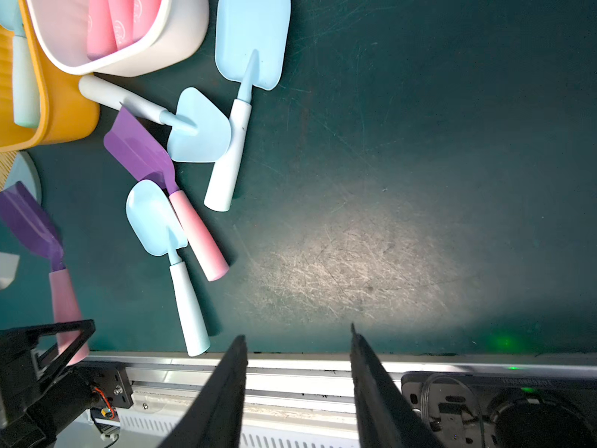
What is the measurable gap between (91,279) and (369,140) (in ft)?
1.41

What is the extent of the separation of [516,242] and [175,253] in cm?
34.0

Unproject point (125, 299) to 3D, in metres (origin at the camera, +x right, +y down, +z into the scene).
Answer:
(-0.250, 0.101, 0.361)

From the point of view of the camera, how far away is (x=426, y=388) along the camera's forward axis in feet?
0.79

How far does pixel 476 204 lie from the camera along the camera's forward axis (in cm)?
20.5

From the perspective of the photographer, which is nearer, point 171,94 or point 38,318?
point 171,94

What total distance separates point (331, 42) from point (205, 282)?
27.4 cm

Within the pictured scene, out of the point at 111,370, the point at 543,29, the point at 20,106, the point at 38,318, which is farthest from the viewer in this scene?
the point at 38,318

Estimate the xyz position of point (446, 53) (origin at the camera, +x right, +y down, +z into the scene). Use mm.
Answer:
(112, -121, 189)

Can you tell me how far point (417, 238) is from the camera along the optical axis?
22.4cm

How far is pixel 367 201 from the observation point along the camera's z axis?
0.23m

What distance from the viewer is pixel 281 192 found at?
0.25m

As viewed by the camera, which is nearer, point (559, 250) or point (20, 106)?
point (559, 250)

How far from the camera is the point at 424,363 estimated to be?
245 mm

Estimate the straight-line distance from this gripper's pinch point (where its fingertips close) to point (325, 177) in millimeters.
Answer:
167

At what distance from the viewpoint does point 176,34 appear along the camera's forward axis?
20.4cm

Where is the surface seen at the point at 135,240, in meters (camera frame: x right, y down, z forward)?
(-0.218, 0.020, 0.331)

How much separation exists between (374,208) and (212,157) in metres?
0.16

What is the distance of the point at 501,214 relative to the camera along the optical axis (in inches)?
7.94

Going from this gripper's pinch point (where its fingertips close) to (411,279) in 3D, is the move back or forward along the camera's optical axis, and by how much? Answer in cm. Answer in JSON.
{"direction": "forward", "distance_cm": 13.6}

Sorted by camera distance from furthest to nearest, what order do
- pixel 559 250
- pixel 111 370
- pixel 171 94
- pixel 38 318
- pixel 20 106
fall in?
1. pixel 38 318
2. pixel 111 370
3. pixel 20 106
4. pixel 171 94
5. pixel 559 250

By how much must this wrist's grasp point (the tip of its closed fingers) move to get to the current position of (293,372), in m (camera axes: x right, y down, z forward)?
(-0.005, 0.111, 0.197)

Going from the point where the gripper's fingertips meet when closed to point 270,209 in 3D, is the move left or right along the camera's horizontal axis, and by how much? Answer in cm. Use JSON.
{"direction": "left", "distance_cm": 2.8}

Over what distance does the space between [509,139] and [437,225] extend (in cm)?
7.7

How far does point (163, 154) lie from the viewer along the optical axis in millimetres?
270

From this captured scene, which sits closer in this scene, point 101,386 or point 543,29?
point 543,29

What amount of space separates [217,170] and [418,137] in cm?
18.3
